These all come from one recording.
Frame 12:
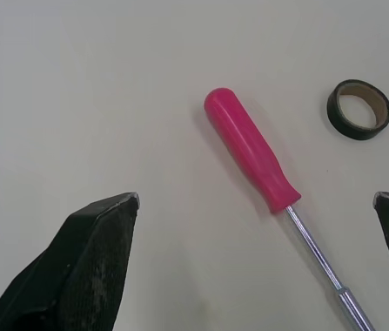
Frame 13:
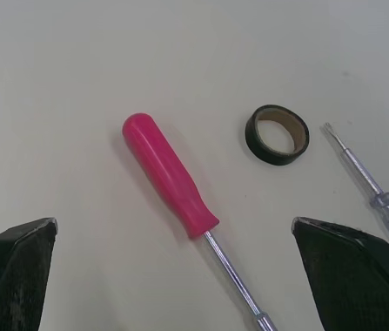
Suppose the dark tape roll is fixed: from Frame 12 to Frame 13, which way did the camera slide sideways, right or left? Right.
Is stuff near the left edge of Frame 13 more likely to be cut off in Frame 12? No.
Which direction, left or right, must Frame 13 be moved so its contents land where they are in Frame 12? Right.
